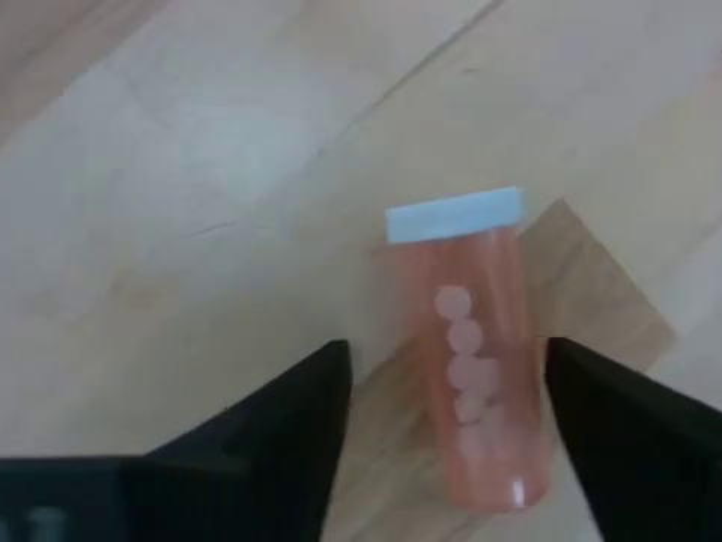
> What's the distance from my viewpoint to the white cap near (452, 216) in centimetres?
Roughly 9.5 centimetres.
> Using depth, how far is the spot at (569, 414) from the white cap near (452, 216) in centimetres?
Roughly 4.4 centimetres.
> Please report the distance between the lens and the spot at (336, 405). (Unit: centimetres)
Roughly 9.2 centimetres.
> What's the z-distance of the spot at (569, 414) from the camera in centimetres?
Roughly 8.9 centimetres.
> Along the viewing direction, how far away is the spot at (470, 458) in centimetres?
Roughly 10.2 centimetres.
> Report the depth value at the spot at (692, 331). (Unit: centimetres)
Roughly 11.3 centimetres.
